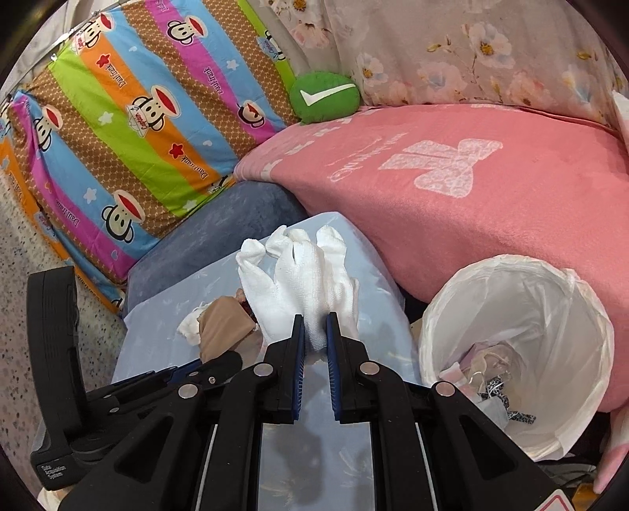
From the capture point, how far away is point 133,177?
0.728 metres

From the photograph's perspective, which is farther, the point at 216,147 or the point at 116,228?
the point at 216,147

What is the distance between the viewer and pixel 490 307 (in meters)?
0.289

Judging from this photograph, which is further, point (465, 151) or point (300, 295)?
point (465, 151)

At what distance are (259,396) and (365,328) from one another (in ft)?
0.767

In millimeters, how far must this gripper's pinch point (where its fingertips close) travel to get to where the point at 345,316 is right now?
20

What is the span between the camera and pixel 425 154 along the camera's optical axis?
1.478 feet

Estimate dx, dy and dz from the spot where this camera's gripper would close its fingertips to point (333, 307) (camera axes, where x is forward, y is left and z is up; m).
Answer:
(0.007, -0.008, 0.012)

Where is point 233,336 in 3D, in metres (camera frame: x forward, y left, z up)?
(0.171, 0.062, -0.054)

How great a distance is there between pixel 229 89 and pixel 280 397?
118.1 centimetres

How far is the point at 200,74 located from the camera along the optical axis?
70.5 cm

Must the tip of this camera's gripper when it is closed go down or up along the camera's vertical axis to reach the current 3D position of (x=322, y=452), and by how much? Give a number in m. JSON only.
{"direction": "down", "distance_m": 0.155}

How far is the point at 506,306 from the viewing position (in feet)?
0.920

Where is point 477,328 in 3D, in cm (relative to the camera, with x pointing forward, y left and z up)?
(31.9, -25.7, -10.2)

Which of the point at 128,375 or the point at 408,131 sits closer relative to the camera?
the point at 128,375

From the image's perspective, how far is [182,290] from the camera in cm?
53.3

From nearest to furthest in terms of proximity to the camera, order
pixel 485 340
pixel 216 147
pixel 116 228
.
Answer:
pixel 485 340 < pixel 116 228 < pixel 216 147

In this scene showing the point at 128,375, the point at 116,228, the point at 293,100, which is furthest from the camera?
the point at 293,100

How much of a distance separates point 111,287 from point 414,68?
158.8cm

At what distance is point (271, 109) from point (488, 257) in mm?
1139

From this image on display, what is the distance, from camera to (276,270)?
0.471 feet

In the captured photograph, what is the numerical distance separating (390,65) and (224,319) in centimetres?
109.7

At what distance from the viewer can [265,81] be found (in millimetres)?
919

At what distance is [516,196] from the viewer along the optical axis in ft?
0.890

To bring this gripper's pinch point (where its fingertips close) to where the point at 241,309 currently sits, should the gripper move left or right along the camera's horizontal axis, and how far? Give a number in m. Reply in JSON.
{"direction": "left", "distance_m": 0.063}

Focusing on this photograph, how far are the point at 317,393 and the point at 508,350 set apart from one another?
34.6 centimetres

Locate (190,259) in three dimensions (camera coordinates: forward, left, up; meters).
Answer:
(0.692, 0.393, 0.015)
